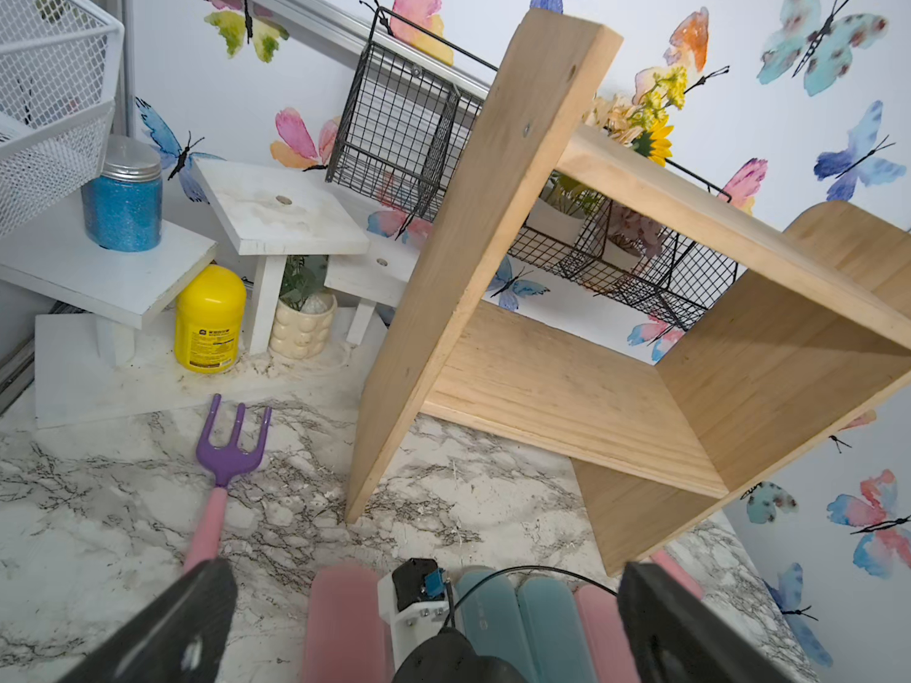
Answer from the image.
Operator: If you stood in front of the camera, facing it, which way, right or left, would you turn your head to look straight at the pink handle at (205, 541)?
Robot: right
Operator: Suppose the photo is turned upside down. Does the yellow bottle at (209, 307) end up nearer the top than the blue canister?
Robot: yes
